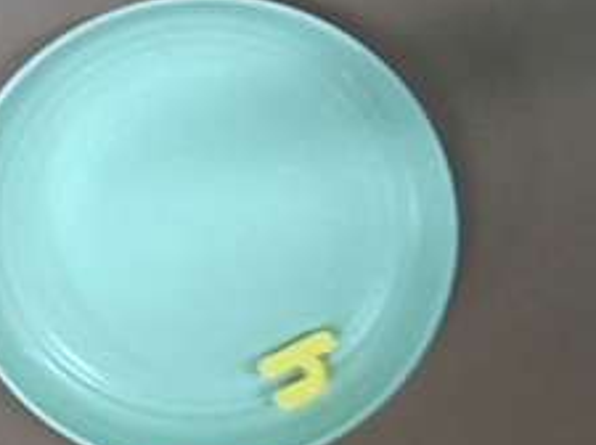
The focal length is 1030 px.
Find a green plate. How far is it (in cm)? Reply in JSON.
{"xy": [207, 192], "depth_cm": 42.2}
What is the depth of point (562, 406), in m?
0.451
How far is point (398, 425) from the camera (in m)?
0.453
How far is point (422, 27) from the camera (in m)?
0.411
